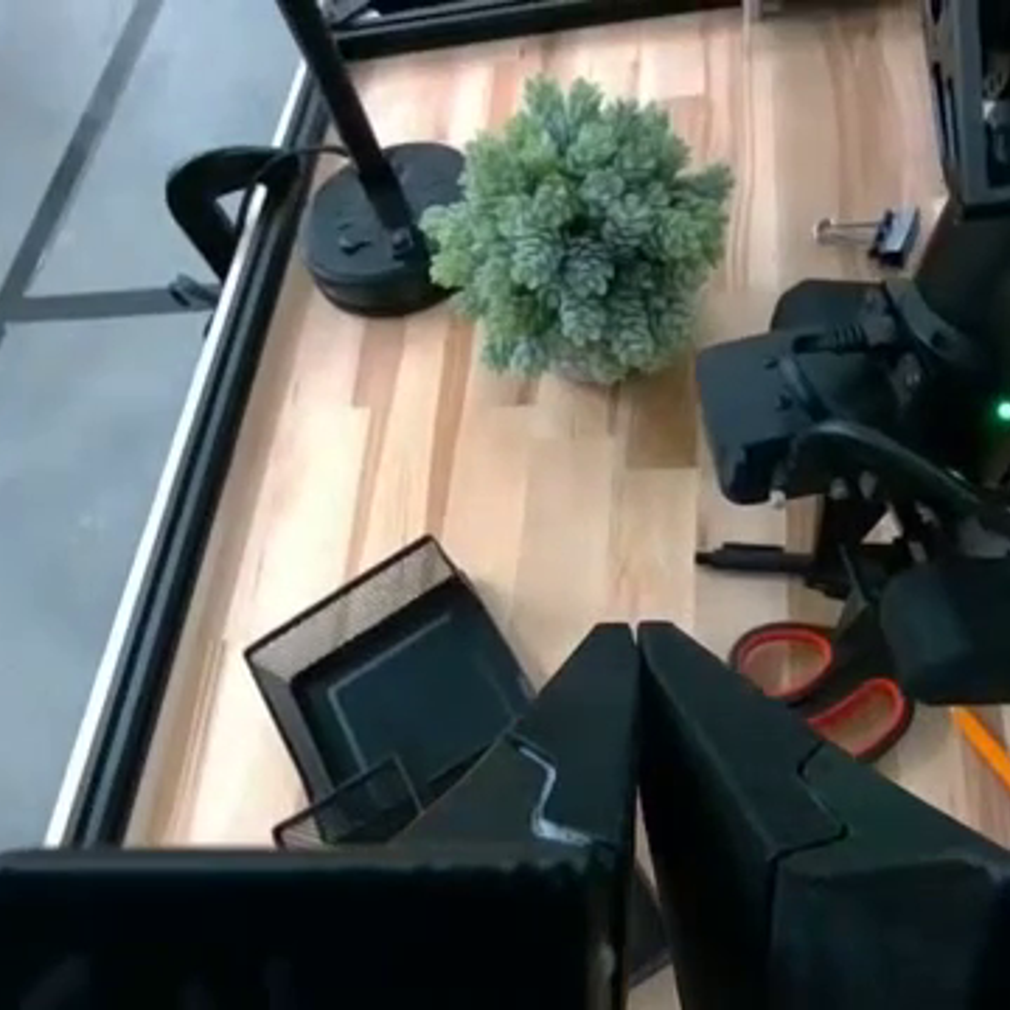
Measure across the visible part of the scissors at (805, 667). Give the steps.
True size ≈ 7.6 cm
Edge pixels: (755, 629), (898, 739)
Apparent size = √((898 - 755)² + (739 - 629)²) = 180 px
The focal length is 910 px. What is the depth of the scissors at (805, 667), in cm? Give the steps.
Depth = focal length × true size / apparent size = 910 × 7.6 / 180 = 38.4 cm
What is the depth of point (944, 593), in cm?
27.0
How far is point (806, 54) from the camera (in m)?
0.60
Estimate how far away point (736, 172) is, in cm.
55.9
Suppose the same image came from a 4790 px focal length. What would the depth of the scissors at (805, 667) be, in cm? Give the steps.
Depth = focal length × true size / apparent size = 4790 × 7.6 / 180 = 202.2 cm
